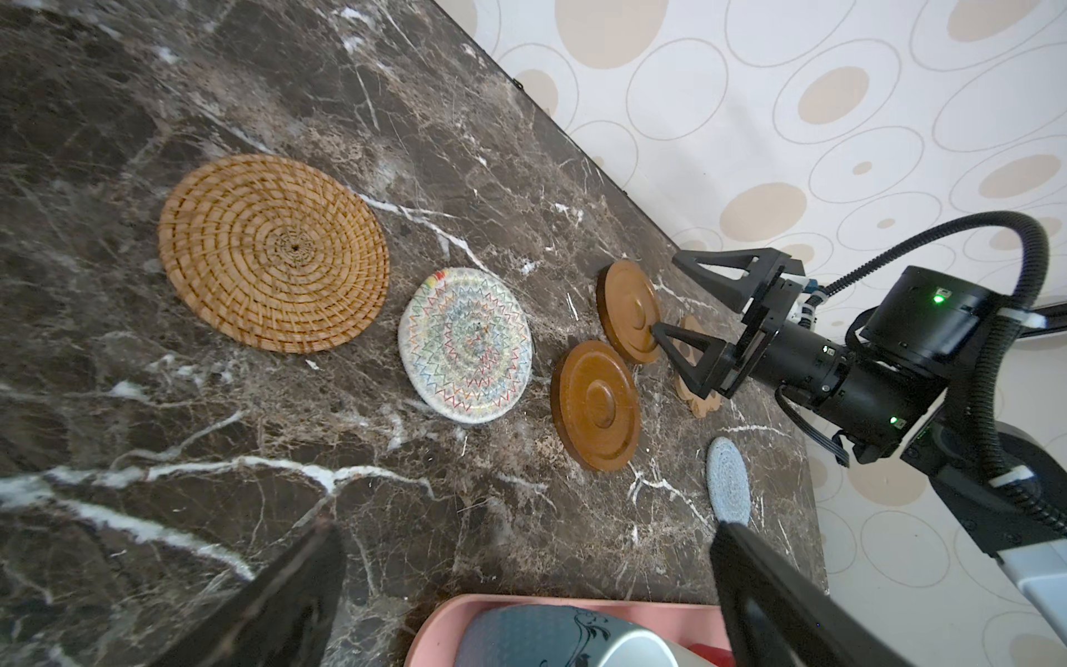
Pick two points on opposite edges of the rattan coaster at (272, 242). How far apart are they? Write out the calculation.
Physical size ≈ 10.3 cm
Opposite edges: (232, 337), (316, 169)
Size in pixels = √((316 − 232)² + (337 − 169)²) = 188 px
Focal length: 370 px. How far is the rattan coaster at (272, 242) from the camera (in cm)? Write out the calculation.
Depth = focal length × physical size ÷ size in pixels = 370 × 10.3 ÷ 188 = 20.3 cm
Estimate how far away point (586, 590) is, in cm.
28.6
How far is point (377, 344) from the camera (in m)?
0.228
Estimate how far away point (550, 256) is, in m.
0.355
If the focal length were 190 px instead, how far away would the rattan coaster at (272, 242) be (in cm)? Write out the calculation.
Depth = focal length × physical size ÷ size in pixels = 190 × 10.3 ÷ 188 = 10.4 cm
